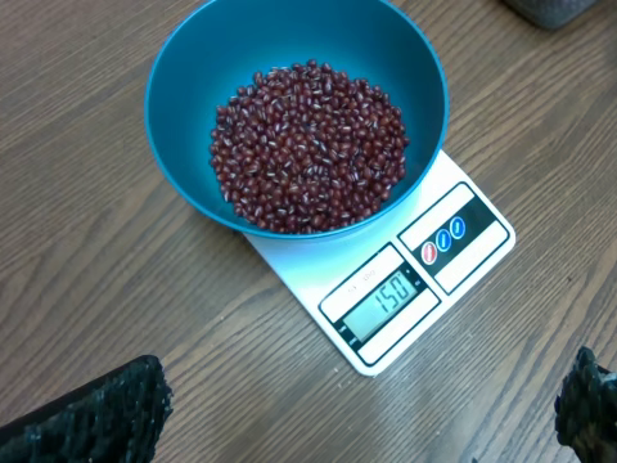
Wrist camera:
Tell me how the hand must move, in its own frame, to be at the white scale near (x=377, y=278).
4 millimetres right / 83 millimetres down / 175 millimetres forward.

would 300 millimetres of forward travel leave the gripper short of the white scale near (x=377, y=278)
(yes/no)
No.

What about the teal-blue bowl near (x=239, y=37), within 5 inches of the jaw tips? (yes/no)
No.

